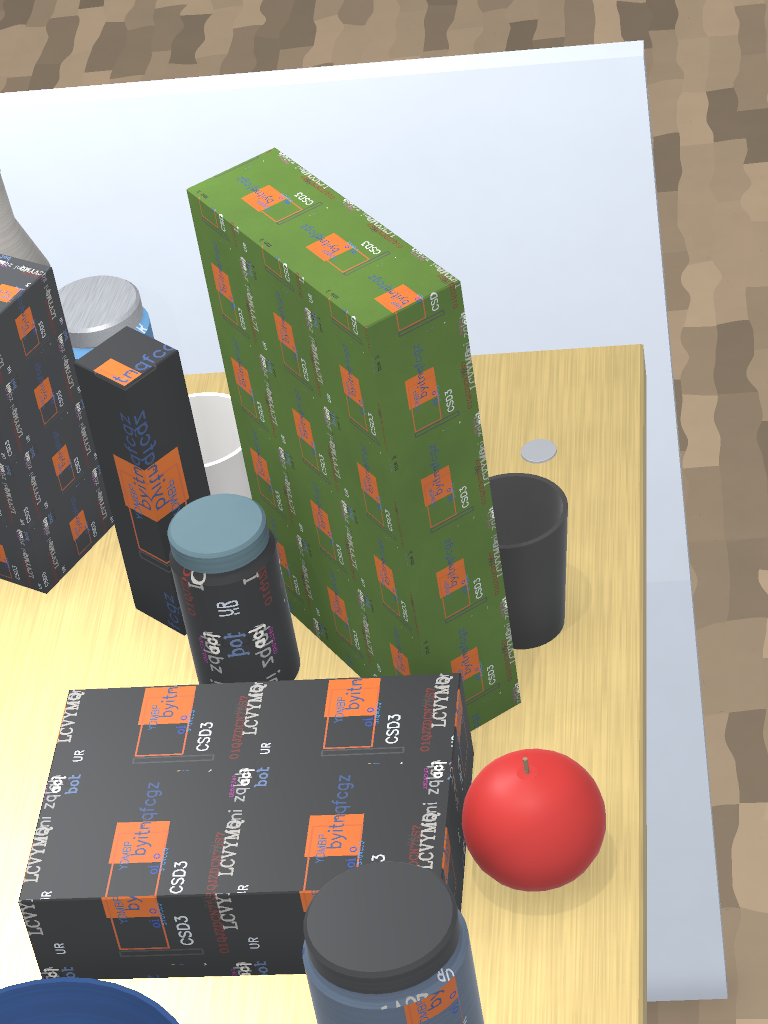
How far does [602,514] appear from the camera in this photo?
1.737 metres

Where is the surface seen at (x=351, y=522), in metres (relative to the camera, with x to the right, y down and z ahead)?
(-0.018, 0.006, 1.552)

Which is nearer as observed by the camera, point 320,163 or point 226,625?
point 226,625

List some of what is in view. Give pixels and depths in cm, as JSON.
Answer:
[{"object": "box", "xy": [235, 817], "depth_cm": 149.0}, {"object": "cup", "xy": [532, 554], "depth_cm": 159.8}]

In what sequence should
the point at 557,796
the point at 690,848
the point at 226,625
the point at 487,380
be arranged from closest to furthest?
the point at 557,796, the point at 226,625, the point at 487,380, the point at 690,848

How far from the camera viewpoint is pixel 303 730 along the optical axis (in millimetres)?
1534

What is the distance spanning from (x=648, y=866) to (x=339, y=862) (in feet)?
3.218

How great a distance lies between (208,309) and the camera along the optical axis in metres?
2.058

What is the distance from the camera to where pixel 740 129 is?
3.570 m

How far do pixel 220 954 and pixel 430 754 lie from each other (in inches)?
5.97

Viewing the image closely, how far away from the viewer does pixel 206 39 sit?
3.928 m

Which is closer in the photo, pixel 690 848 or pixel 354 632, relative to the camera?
pixel 354 632

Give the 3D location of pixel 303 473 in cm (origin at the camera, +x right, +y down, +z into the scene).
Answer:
(-4.5, -2.1, 158.0)

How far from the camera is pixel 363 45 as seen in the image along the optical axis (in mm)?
3857

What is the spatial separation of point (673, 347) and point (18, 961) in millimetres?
1848

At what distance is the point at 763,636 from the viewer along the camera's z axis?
284.8 centimetres

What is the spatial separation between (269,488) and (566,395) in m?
0.275

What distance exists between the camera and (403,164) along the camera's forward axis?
77.45 inches
